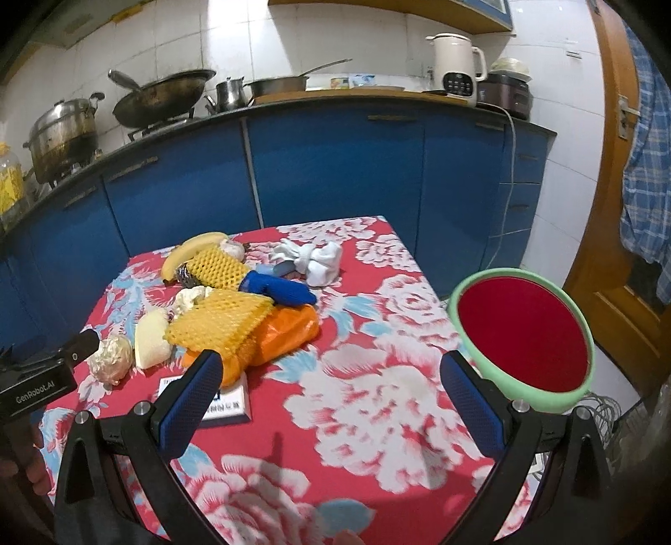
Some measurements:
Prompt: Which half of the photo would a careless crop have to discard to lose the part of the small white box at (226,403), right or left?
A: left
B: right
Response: A

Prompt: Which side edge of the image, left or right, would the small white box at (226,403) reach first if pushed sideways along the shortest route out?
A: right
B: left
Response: B

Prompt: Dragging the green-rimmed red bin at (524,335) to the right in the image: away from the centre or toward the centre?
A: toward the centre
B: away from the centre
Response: B

